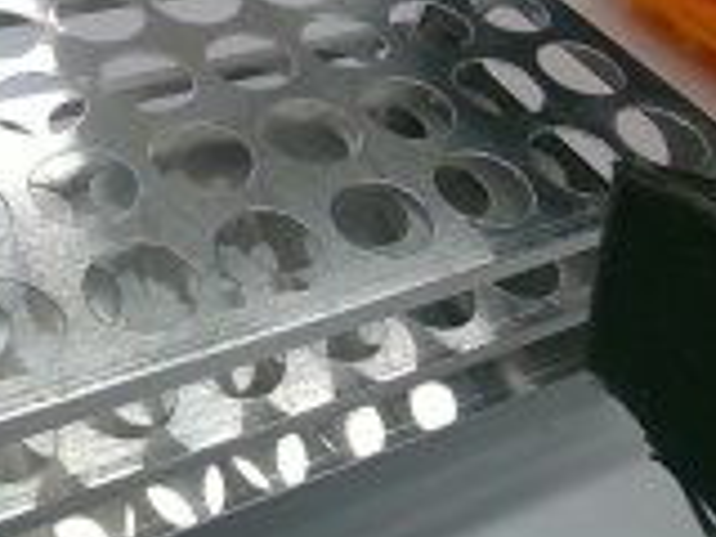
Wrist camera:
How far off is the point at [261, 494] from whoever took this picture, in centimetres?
approximately 19.8 cm
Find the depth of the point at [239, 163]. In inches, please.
approximately 6.9 in
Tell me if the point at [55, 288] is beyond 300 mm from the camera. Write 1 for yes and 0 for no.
0
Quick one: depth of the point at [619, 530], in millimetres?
approximately 236 mm
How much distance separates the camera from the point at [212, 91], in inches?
approximately 7.3 in
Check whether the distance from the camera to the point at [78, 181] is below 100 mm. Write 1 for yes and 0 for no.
0
